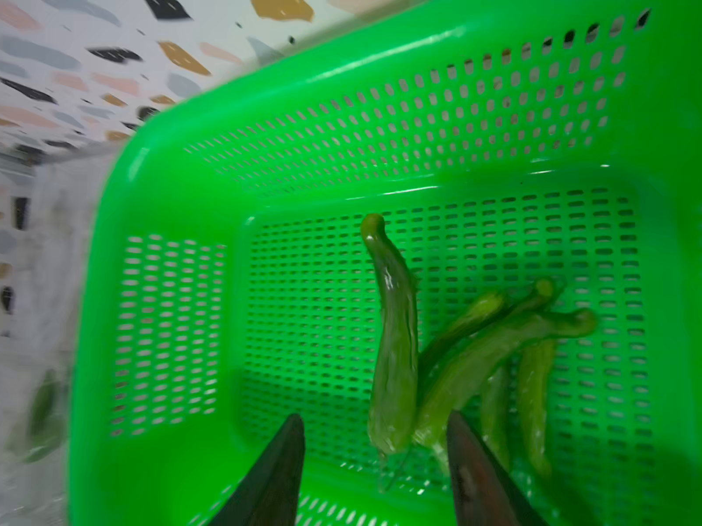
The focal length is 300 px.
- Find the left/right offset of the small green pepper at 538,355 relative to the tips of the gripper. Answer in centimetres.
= 8.3 right
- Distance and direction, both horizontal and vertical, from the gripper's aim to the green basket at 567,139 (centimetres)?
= 10.1 right / 7.2 up
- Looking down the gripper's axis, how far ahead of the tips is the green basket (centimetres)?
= 10.6
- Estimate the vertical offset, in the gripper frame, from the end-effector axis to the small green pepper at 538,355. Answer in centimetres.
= 2.1 down
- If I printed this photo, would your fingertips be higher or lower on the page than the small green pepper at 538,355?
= lower
